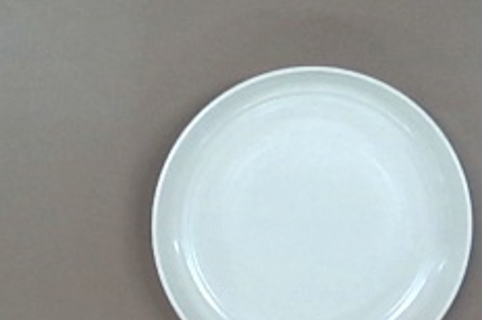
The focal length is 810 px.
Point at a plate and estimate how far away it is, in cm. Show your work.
Location: (310, 208)
Endpoints: (152, 226), (470, 226)
Apparent size = 470 − 152 = 318 px
Actual size ≈ 19.9 cm
Depth = focal length × actual size ÷ apparent size = 810 × 19.9 ÷ 318 = 50.7 cm
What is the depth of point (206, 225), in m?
0.512
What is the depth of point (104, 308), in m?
0.527
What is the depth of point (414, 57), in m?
0.508
